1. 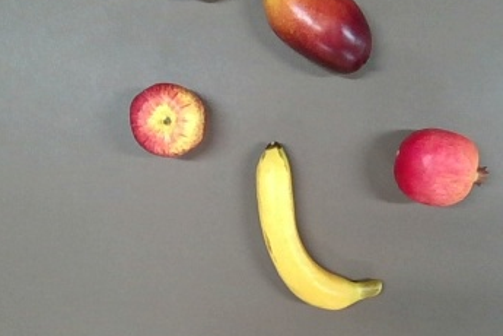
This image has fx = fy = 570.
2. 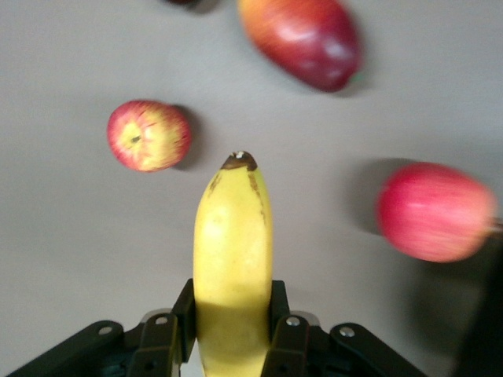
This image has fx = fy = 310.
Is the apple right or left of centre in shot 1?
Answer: left
